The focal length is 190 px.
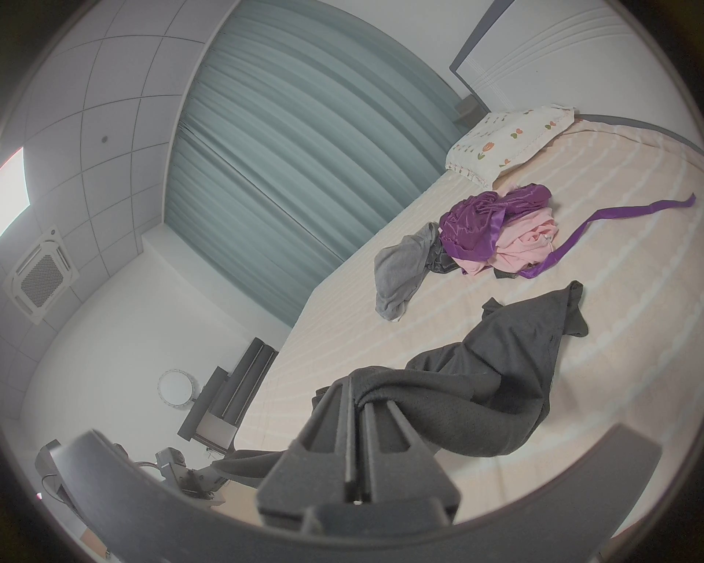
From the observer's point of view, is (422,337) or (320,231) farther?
(320,231)

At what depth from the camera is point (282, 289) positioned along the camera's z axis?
2.426m

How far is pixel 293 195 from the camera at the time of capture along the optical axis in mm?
1612

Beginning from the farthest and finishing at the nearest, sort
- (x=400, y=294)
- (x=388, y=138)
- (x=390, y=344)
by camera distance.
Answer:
(x=388, y=138), (x=400, y=294), (x=390, y=344)

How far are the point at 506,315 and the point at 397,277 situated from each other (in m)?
0.323

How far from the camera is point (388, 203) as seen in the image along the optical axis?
1495mm

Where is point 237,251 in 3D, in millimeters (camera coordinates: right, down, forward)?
(-1448, -383, 2194)

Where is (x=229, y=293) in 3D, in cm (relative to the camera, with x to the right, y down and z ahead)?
(-179.7, 16.8, 250.9)

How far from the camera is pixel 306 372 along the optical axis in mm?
715

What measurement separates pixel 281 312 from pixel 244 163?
2.028 m

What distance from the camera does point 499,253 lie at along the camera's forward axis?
30.1 cm

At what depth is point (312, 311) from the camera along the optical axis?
1.307 metres

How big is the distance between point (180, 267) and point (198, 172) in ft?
4.483

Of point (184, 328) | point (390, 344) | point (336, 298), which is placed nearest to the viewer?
point (390, 344)

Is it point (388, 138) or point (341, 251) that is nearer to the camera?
point (388, 138)

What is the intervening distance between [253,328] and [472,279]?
9.262 ft

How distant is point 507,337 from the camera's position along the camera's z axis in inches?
6.75

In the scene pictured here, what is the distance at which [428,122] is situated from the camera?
1056 mm

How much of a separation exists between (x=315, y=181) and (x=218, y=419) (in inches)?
117.48

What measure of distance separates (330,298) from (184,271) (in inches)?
97.22

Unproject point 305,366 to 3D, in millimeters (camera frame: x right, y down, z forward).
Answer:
(-195, 359, 759)

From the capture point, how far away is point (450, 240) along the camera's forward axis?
16.14 inches

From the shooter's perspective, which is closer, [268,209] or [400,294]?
[400,294]
